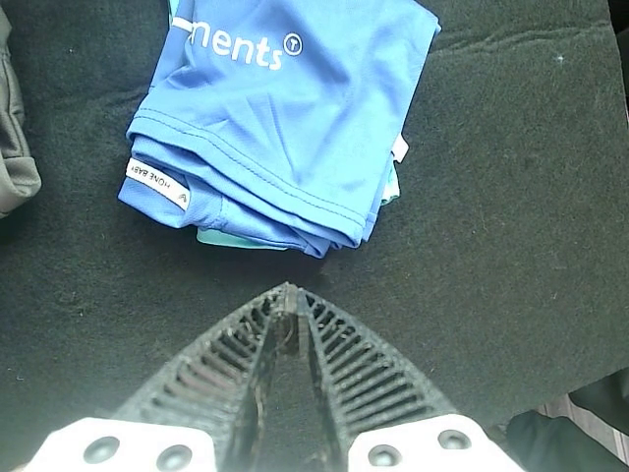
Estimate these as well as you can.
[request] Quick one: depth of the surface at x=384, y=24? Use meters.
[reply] 0.289m
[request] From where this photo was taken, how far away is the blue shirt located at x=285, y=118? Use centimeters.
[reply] 27.6cm
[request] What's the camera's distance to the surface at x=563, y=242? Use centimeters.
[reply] 39.3cm
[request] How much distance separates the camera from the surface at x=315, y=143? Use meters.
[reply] 0.283m
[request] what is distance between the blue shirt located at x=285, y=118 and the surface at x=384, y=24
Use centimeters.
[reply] 9.1cm
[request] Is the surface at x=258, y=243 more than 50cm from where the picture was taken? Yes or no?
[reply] no
